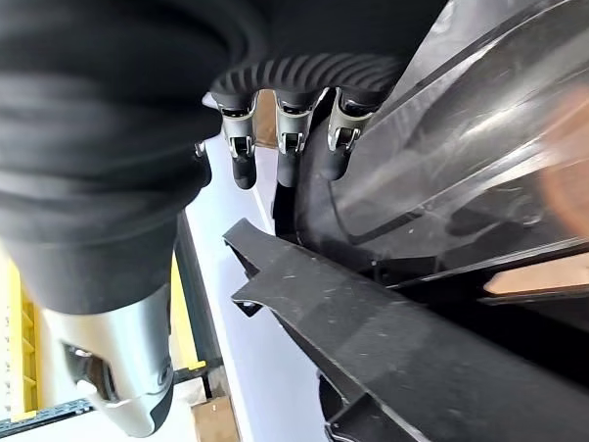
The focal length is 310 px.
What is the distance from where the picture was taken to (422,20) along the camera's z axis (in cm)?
6.6

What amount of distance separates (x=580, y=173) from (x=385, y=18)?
98mm

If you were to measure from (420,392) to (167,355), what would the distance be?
0.069 metres

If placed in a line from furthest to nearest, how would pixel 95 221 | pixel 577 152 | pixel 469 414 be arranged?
1. pixel 577 152
2. pixel 469 414
3. pixel 95 221

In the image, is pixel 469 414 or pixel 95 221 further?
pixel 469 414

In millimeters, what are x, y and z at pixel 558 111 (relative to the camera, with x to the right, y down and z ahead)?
(92, -38, 116)

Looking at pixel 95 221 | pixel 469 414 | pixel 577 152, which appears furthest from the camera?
pixel 577 152

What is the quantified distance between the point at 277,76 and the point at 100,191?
1.90 inches

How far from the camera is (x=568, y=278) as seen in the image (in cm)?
11.8

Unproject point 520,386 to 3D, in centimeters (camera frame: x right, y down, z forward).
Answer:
(5.1, 3.8, 7.2)

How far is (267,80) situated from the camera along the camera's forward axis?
0.076m

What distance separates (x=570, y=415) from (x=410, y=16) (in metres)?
0.086

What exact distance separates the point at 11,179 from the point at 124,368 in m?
0.051

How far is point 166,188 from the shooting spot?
0.058 metres

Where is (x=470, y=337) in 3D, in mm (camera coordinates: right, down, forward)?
(47, 32, 86)

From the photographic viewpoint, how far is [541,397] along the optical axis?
69 millimetres

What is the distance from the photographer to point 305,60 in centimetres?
7.1

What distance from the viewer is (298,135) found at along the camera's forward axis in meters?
0.152

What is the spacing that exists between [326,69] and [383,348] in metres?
0.078

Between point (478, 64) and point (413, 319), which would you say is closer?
point (413, 319)

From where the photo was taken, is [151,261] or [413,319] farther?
[413,319]

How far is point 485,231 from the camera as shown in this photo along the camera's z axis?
13.9 centimetres

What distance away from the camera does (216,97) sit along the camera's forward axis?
4.62 inches
